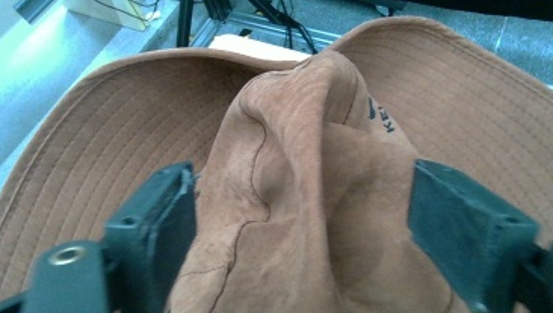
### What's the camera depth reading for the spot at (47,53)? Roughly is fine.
about 63 inches

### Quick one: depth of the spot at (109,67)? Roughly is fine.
about 7 inches

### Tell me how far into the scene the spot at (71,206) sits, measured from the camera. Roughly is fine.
about 7 inches

